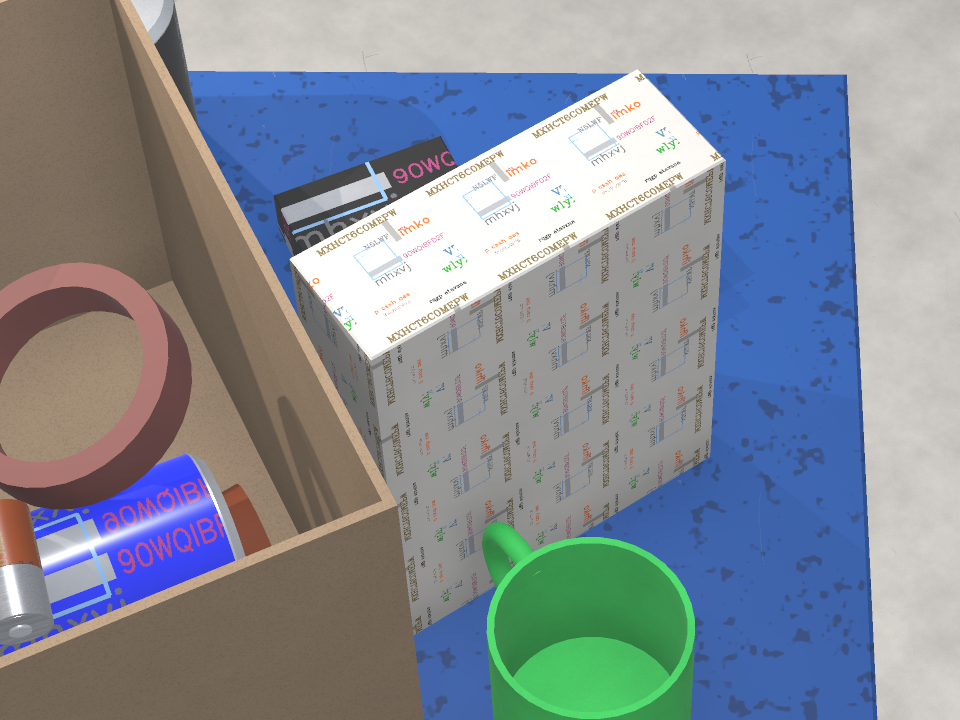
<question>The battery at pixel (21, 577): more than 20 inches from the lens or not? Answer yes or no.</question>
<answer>yes</answer>
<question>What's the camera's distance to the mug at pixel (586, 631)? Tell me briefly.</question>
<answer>That's 45.6 inches.</answer>
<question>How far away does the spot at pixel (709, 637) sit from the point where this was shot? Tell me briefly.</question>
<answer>Roughly 45.9 inches from the viewpoint.</answer>
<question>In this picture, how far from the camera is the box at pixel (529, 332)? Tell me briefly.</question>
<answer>Roughly 41.3 inches.</answer>
